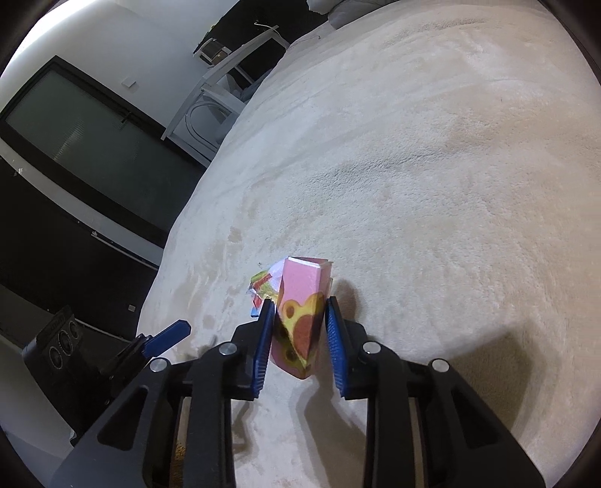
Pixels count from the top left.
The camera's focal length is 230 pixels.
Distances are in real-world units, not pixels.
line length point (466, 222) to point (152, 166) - 155.3 cm
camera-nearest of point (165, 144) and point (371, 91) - point (371, 91)
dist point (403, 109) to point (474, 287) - 16.8 cm
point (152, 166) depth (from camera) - 117.5 cm
